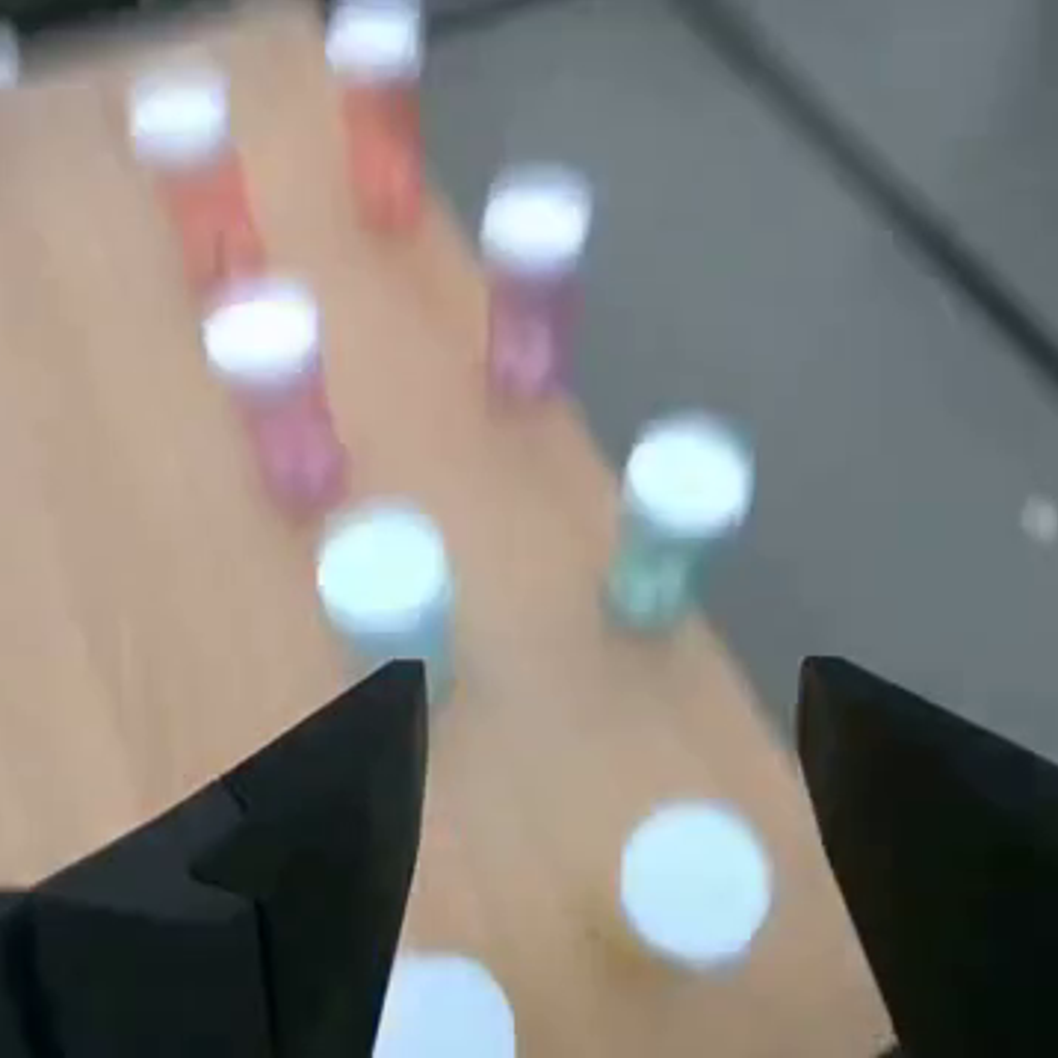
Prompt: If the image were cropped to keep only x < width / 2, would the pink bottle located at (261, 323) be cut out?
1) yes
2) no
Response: 2)

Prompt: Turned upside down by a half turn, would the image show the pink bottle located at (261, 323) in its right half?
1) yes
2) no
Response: 1)

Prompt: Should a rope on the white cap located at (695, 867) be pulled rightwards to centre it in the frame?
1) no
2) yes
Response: 1)

